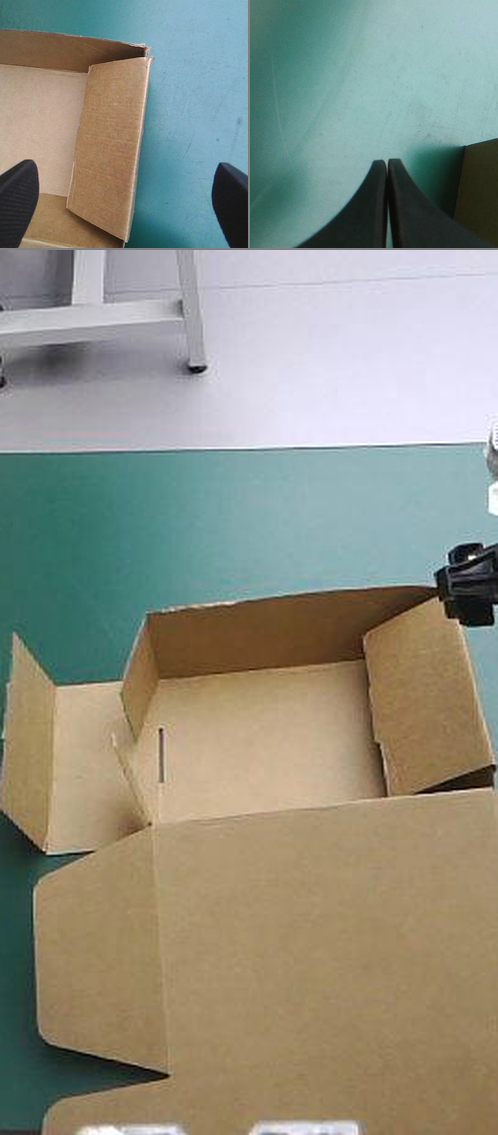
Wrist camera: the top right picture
- What depth does the camera see the bare teal-green cover @ (x=376, y=77) at?
A: 123 cm
B: 30 cm
C: 48 cm
D: 77 cm
- B
- What depth does the camera see the box @ (x=492, y=191) at?
A: 26 cm
B: 54 cm
- A
- What depth does the camera see the spot at pixel (x=277, y=206) at?
A: 9 cm
B: 23 cm
C: 14 cm
D: 37 cm
- B
